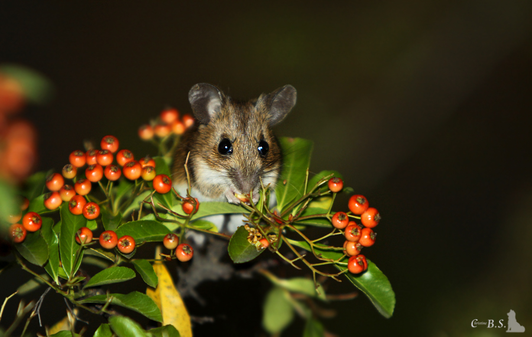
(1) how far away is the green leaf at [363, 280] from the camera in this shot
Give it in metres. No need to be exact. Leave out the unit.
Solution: 0.17
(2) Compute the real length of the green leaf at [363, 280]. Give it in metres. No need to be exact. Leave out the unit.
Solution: 0.04
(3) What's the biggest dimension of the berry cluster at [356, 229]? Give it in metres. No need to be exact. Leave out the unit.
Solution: 0.03
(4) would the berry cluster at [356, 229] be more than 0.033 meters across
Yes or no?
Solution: No.
